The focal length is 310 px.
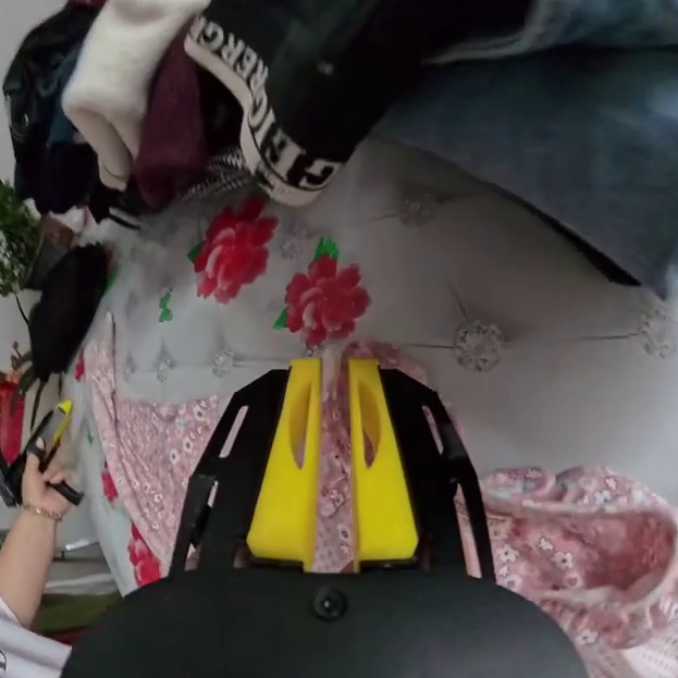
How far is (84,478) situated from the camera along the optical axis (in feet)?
1.31

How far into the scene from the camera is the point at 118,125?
21.0cm

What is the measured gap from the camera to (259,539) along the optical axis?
56 mm

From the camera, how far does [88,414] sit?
1.431 feet

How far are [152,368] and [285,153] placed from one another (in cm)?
36.1

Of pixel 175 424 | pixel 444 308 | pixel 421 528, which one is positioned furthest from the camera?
pixel 175 424

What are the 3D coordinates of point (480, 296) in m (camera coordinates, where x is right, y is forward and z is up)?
(0.095, 0.195, 0.029)

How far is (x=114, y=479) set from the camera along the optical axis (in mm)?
339

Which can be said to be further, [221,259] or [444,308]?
[221,259]

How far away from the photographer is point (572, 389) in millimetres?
153

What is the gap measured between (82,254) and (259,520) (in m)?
0.80

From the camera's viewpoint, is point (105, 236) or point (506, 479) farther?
point (105, 236)

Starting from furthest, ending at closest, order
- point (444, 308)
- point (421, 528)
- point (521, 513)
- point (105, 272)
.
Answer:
point (105, 272), point (444, 308), point (521, 513), point (421, 528)

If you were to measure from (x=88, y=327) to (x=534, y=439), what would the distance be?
0.76 metres

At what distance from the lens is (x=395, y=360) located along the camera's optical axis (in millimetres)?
211

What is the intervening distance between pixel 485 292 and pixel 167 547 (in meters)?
0.39

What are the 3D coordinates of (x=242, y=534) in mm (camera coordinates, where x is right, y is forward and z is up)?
(-21, 57, -43)

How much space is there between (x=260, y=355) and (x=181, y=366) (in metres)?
0.12

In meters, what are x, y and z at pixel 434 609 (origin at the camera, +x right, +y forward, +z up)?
(0.018, 0.039, -0.046)

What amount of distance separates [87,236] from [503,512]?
1.17 meters

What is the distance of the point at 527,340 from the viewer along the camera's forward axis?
174mm

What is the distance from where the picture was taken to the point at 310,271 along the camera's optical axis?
0.27 m

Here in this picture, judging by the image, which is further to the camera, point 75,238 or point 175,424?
point 75,238
